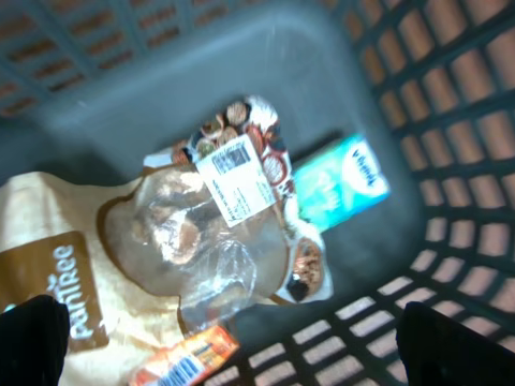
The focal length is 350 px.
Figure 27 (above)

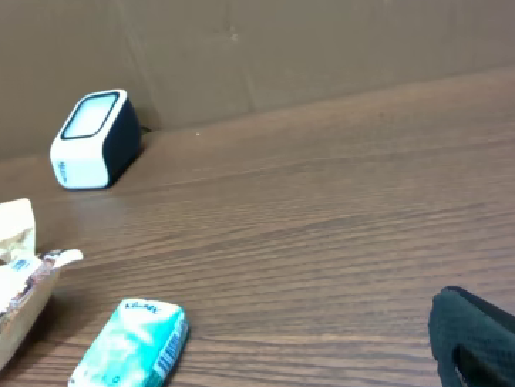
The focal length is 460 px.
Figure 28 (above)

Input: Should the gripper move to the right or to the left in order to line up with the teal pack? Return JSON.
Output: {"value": "left"}
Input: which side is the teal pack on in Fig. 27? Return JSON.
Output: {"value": "right"}
